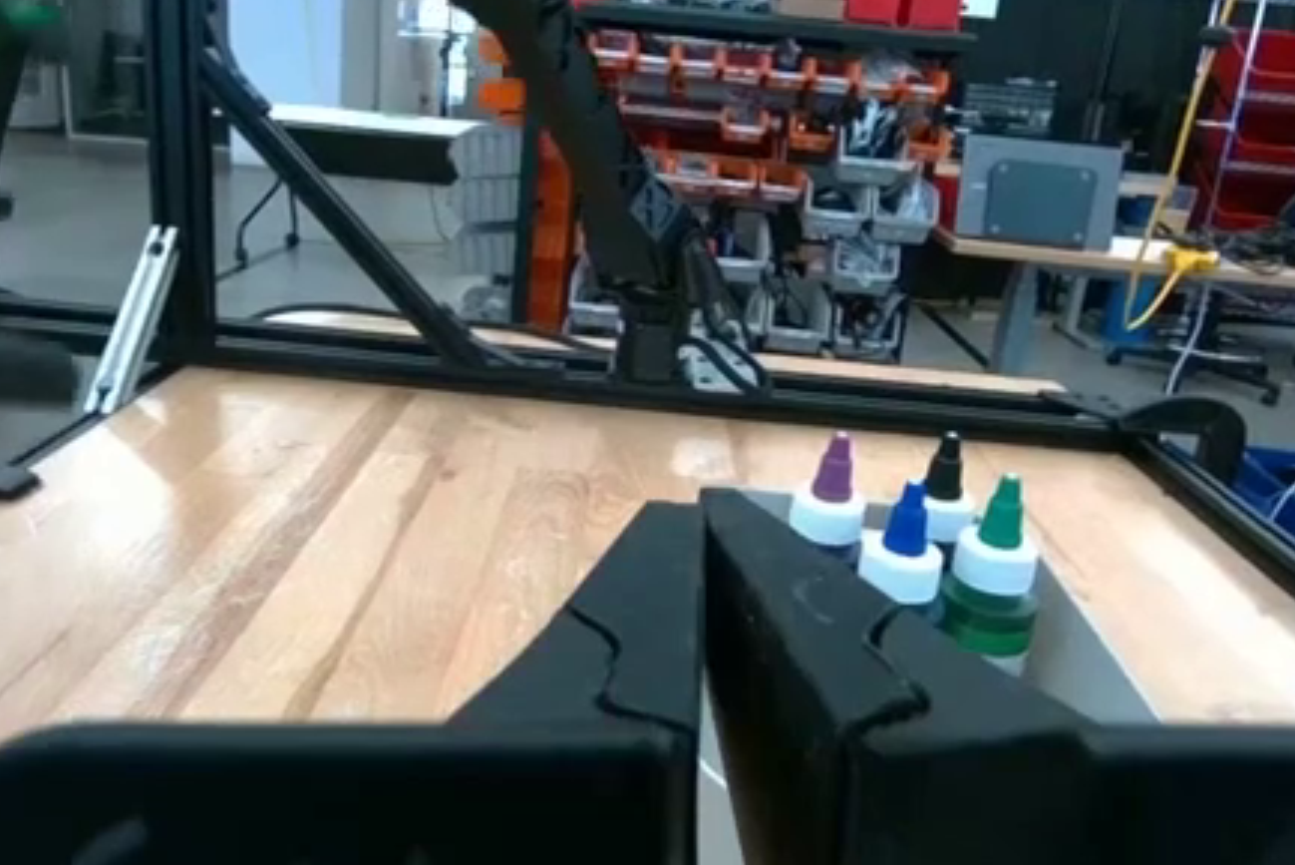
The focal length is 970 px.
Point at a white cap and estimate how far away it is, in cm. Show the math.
Location: (994, 567)
Edges: (956, 557), (1035, 570)
Size in the image = √((1035 − 956)² + (570 − 557)²) = 80 px
Actual size ≈ 2.7 cm
Depth = focal length × actual size / size in the image = 970 × 2.7 / 80 = 32.7 cm
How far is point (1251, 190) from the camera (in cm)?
347.5
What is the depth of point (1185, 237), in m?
2.358
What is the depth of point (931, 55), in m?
2.176
